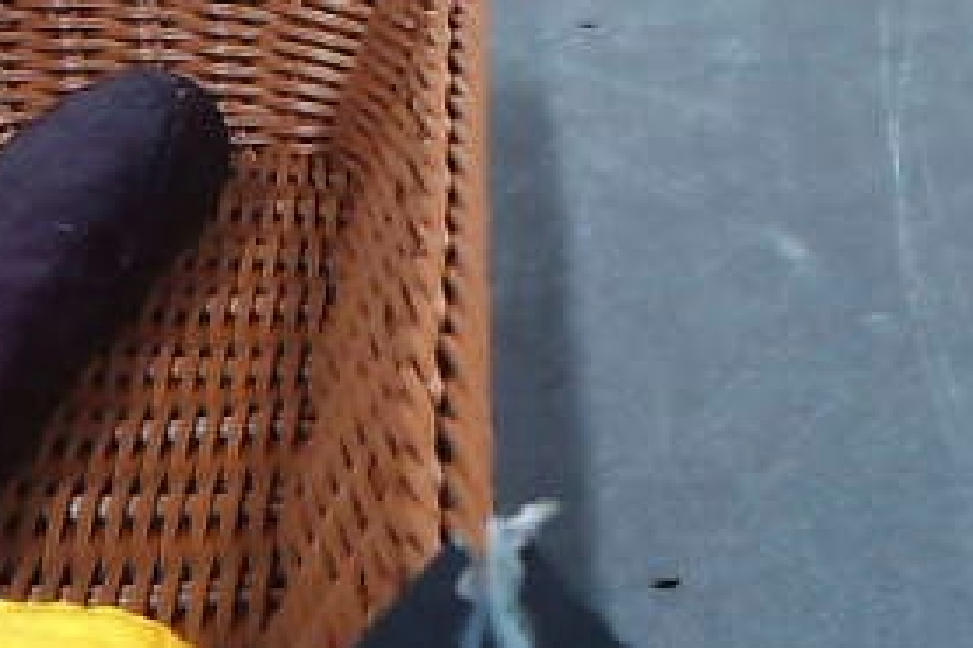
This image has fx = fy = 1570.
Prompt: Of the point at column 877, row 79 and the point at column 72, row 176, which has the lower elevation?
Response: The point at column 877, row 79 is lower.

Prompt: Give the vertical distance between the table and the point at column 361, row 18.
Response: It's 1.7 in up.

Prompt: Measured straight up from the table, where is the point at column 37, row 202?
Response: Its height is 1.7 in.

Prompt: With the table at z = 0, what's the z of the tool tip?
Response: The tips are 4.5 in up.

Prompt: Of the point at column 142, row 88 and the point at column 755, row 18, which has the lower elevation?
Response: The point at column 755, row 18 is lower.

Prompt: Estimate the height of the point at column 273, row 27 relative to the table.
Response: It's 1.5 in up.

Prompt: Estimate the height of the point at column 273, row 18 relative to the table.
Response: Its height is 1.6 in.

